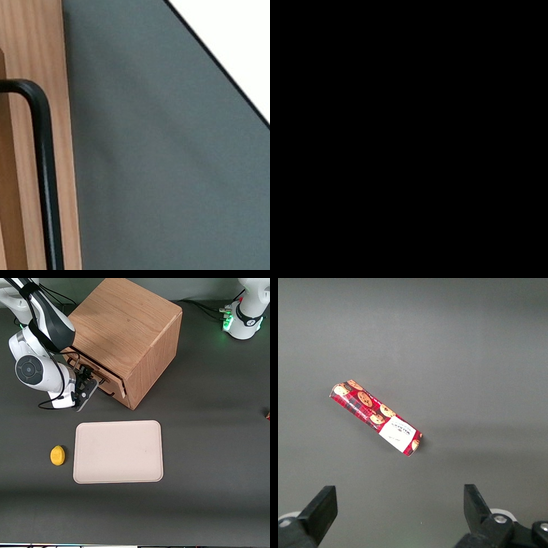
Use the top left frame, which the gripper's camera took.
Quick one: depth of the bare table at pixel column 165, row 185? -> 36.5 centimeters
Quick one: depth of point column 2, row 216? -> 24.4 centimeters
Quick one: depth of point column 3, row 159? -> 24.7 centimeters
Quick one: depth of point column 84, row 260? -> 40.0 centimeters
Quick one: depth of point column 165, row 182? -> 36.4 centimeters
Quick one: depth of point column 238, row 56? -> 32.6 centimeters
